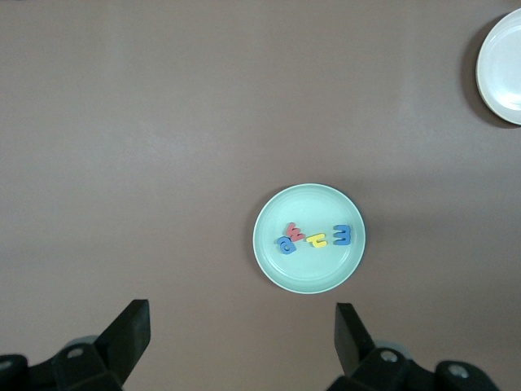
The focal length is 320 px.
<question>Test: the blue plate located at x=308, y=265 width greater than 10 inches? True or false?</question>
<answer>false</answer>
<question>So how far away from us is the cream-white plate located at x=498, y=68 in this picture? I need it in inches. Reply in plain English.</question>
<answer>Close to 21.7 inches.</answer>
